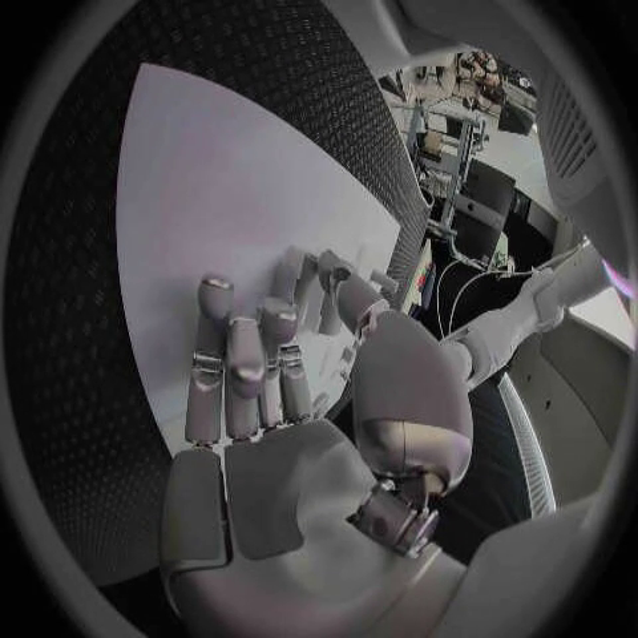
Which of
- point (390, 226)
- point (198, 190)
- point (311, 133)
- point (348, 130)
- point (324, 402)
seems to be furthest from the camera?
point (324, 402)

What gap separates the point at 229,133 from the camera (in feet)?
0.22

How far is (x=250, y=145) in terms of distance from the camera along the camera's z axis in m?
0.08

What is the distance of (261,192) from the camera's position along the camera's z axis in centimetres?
9.6

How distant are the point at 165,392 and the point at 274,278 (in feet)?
0.34

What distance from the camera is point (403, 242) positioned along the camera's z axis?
37.8 cm

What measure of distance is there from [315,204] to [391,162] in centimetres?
16.9

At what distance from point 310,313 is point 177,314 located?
0.416 feet

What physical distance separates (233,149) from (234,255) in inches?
1.98

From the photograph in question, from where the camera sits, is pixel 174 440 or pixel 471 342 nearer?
pixel 174 440

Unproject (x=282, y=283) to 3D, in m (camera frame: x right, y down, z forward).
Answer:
(-0.026, -0.022, 0.142)

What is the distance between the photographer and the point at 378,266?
291 mm

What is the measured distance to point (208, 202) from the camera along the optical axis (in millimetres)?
76

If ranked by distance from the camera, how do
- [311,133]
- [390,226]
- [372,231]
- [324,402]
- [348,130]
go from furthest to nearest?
[324,402], [390,226], [372,231], [348,130], [311,133]

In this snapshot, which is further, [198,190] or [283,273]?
[283,273]

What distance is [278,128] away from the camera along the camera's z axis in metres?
0.09

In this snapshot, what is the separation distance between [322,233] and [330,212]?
18 mm

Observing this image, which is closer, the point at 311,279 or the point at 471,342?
the point at 311,279

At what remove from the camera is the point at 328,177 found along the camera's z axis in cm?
13.2

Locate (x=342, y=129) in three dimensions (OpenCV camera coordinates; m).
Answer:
(0.024, -0.132, 0.121)

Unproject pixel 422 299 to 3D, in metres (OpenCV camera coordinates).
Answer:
(1.011, -0.138, 1.497)

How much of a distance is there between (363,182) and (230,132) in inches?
6.08

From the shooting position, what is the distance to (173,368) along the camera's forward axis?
92 millimetres
